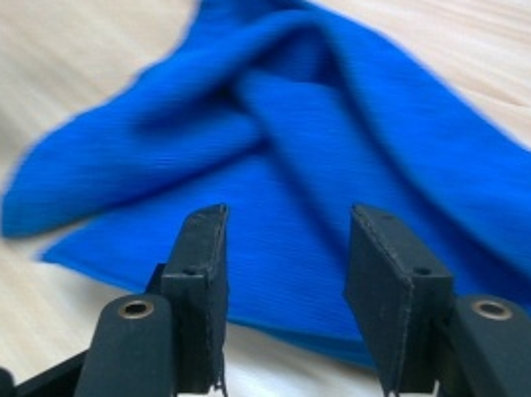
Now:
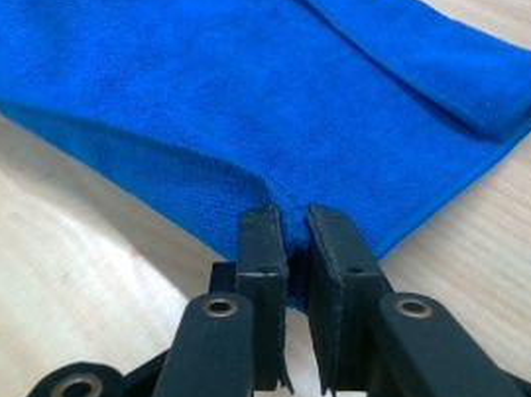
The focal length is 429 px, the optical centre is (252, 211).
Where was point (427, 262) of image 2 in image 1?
out of view
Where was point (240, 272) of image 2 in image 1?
on the gripper
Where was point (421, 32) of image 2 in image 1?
[513, 226]
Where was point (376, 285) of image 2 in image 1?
on the gripper
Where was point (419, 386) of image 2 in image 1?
on the gripper
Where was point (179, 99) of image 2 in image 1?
hidden
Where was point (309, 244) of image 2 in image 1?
on the gripper
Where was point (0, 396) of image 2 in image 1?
out of view
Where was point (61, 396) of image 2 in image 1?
on the gripper
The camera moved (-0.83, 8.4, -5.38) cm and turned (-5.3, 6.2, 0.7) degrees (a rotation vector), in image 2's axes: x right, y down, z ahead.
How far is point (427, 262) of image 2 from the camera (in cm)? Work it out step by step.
In image 1: out of view, so can't triangulate
Depth by eye ≈ 16.6 cm
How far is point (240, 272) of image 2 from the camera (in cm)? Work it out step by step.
In image 1: it moves with the camera, so can't triangulate
Depth by eye ≈ 7.7 cm
